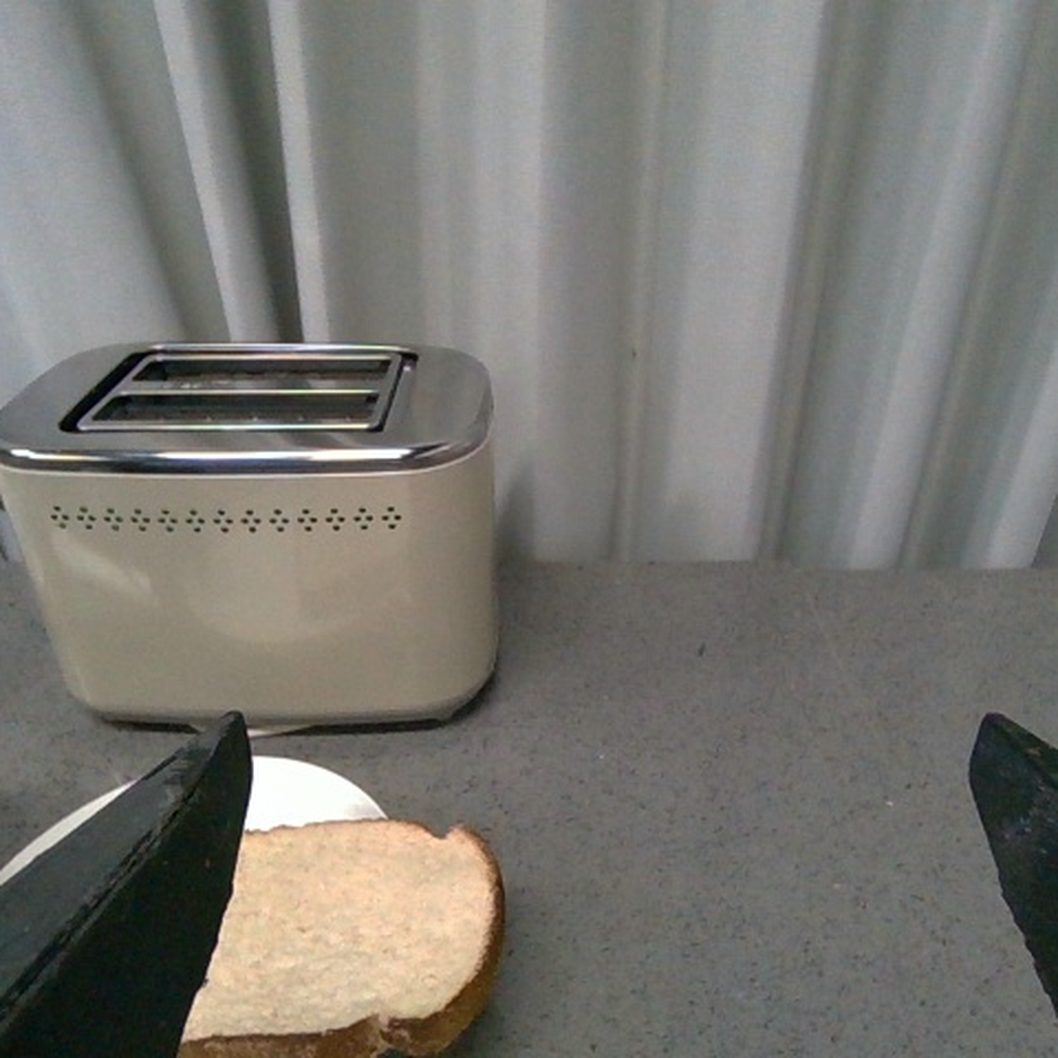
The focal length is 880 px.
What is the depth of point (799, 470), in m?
0.68
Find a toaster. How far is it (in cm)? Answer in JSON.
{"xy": [245, 541], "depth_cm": 42.4}
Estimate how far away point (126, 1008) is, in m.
0.07
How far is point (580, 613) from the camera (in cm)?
60.9
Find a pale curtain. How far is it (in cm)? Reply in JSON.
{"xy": [807, 265], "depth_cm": 58.1}
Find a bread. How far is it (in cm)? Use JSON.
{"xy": [344, 937], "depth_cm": 32.0}
